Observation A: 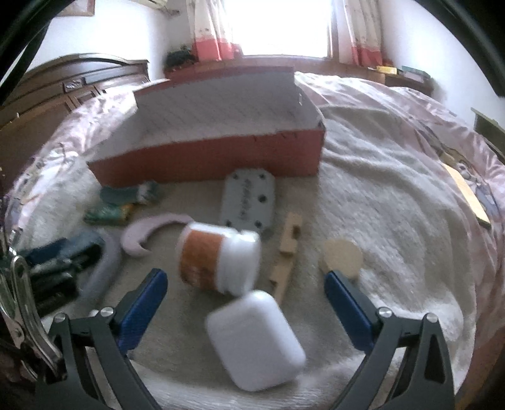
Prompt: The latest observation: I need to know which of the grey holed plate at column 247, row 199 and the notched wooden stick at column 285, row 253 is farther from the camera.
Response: The grey holed plate

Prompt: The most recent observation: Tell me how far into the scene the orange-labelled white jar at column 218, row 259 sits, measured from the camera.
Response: Roughly 10.0 centimeters

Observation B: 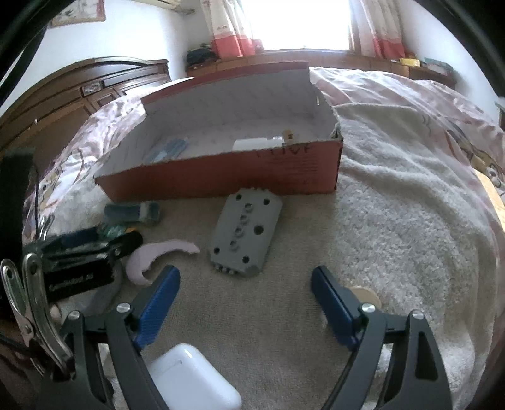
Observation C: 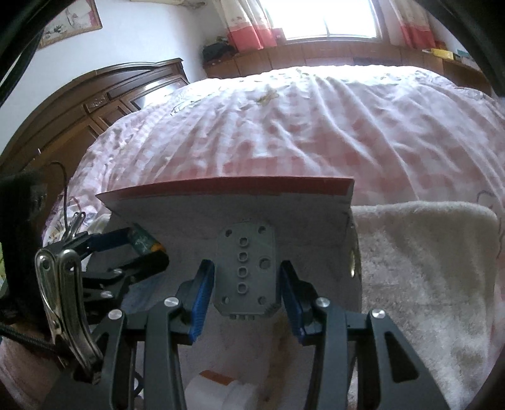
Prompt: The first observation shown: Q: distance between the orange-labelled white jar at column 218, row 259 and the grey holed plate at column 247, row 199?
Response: Roughly 7.1 centimeters

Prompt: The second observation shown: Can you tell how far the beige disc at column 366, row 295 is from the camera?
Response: Roughly 9.5 centimeters

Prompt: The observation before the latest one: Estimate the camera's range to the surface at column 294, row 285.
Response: Roughly 11.5 centimeters

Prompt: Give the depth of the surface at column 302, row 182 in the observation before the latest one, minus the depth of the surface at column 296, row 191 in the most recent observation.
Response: 4.8 centimeters

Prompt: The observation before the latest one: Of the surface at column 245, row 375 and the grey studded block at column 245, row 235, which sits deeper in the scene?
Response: The grey studded block at column 245, row 235

